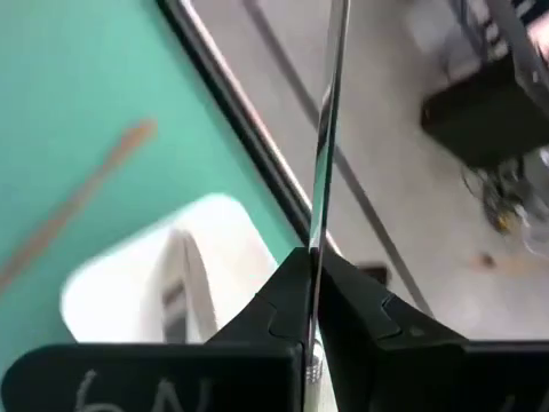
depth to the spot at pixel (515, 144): 217.8 centimeters.
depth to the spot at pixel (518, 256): 252.2 centimeters.
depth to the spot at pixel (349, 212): 173.7 centimeters.
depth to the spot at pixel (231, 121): 40.6 centimeters.
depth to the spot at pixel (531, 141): 213.0 centimeters.
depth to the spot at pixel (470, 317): 204.1 centimeters.
